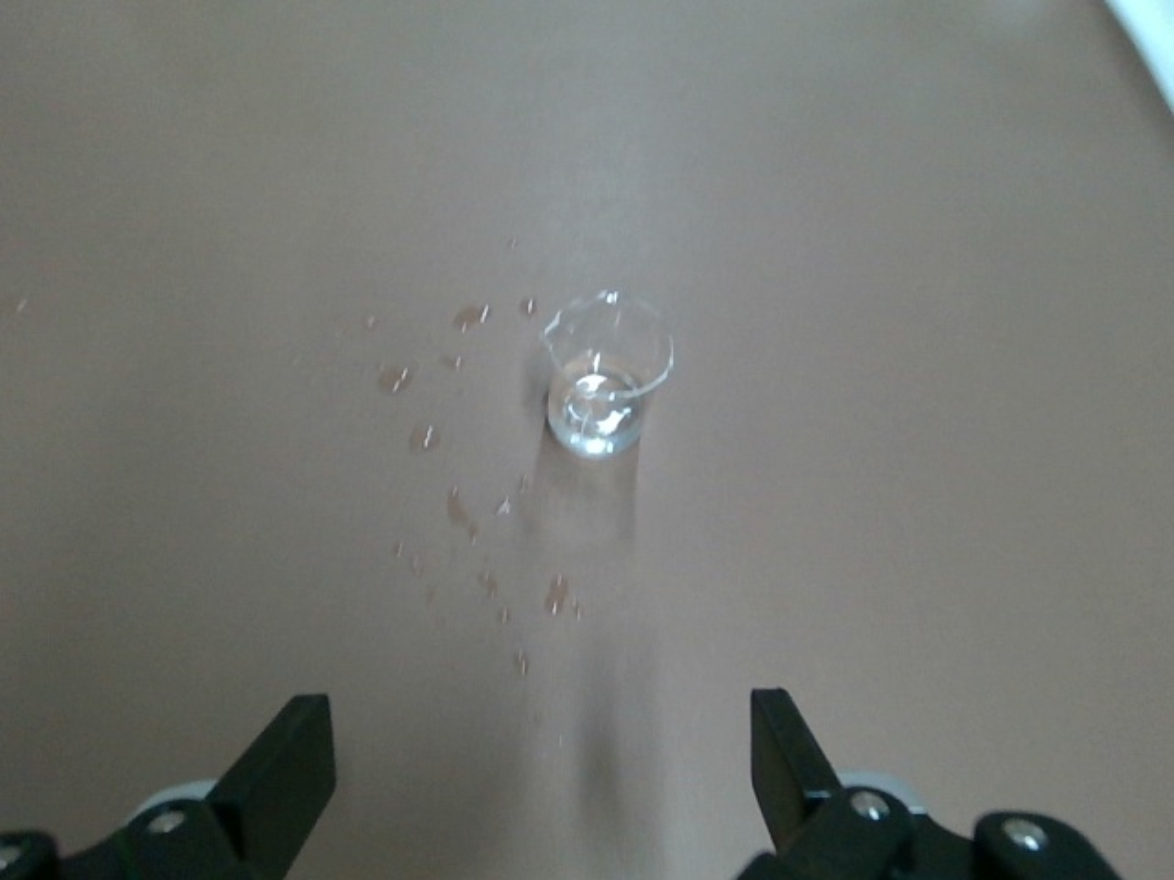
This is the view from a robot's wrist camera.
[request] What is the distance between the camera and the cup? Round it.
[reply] Roughly 0.35 m
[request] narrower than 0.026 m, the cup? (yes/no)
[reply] No
